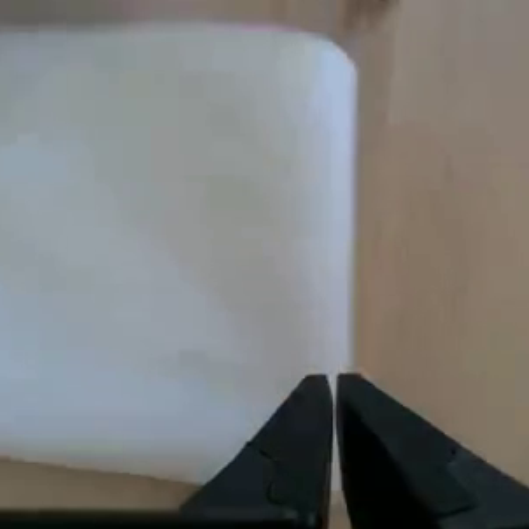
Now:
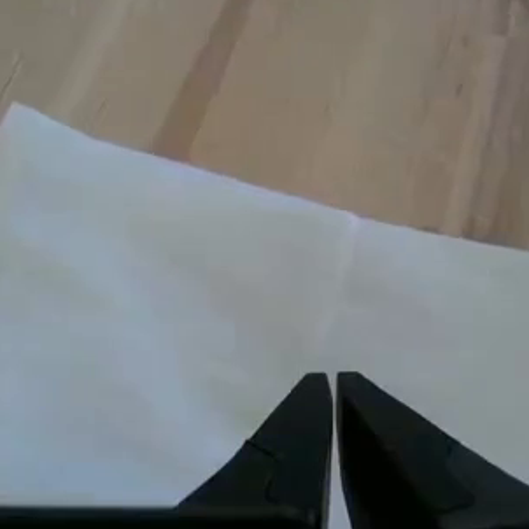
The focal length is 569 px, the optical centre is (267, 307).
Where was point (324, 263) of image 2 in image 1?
[80, 299]
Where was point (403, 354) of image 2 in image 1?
[181, 400]
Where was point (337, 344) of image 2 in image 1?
[98, 397]
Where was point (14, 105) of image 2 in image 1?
out of view
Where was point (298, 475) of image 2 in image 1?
on the gripper
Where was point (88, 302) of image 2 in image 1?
out of view
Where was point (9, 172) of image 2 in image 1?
out of view
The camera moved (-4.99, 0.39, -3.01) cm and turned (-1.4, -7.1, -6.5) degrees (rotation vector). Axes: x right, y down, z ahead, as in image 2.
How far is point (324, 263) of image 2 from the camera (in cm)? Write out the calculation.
Match in image 1: (80, 299)
Lens distortion: small
Corrected for the turn = (80, 299) rotated by (1.4, 7.1, 6.5) degrees = (158, 269)
Parallax in x = 158 - 324 = -166 px
Pixels from centre = 158 - 267 = -109 px
Depth = (focal length * move right - pixels from centre * move ahead) / parallax = (569 * (-4.99) - (-109) * (-3.01)) / (-166) = (-2839.31 - 328.09) / (-166) = -3167.4 / (-166) = 19.1 cm
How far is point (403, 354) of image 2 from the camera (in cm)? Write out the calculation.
Match in image 1: (181, 400)
Lens distortion: small
Corrected for the turn = (181, 400) rotated by (1.4, 7.1, 6.5) degrees = (243, 379)
Parallax in x = 243 - 403 = -160 px
Pixels from centre = 243 - 267 = -24 px
Depth = (focal length * move right - pixels from centre * move ahead) / parallax = (569 * (-4.99) - (-24) * (-3.01)) / (-160) = (-2839.31 - 72.24) / (-160) = -2911.55 / (-160) = 18.2 cm
